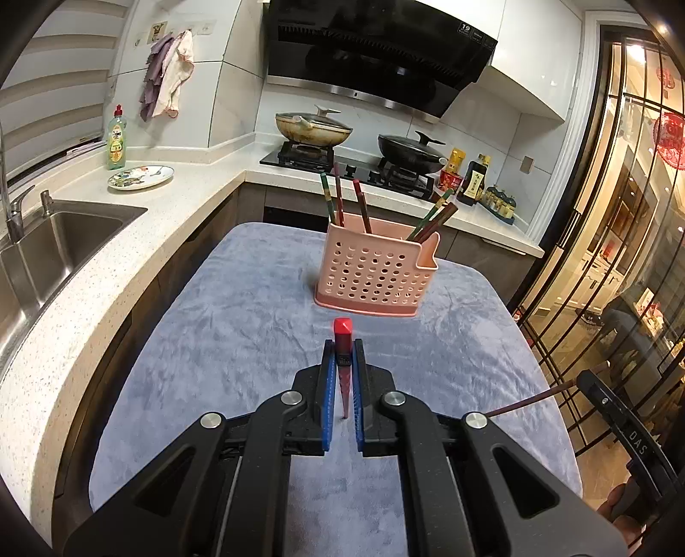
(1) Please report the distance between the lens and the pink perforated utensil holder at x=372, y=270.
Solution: Somewhere near 39.0 cm.
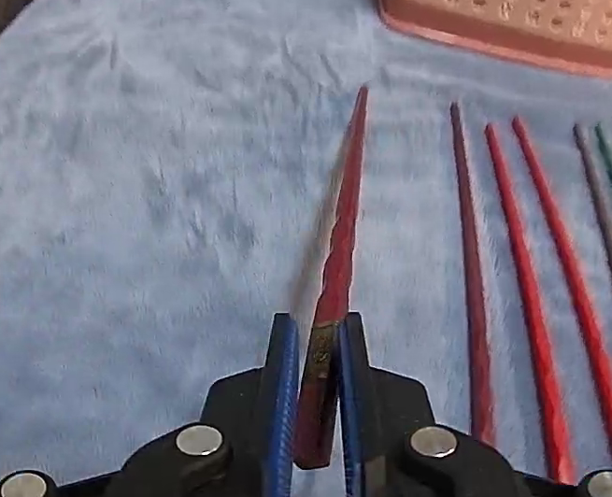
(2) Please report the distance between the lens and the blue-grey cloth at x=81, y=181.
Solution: Somewhere near 23.0 cm.
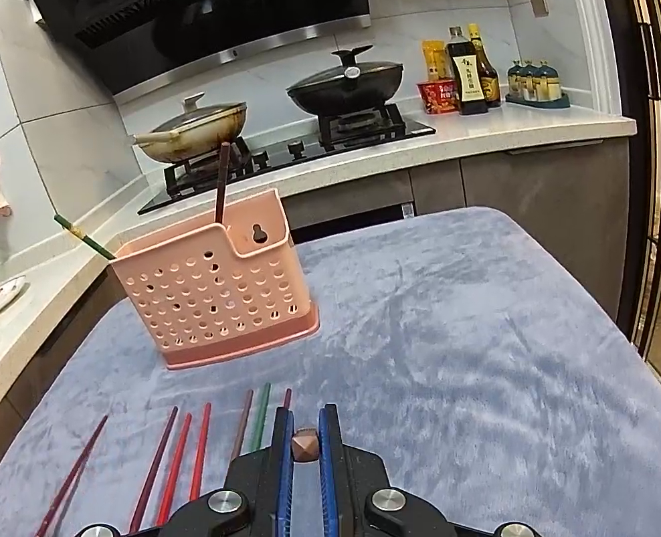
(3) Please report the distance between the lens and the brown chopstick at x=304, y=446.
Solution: Somewhere near 10.7 cm.
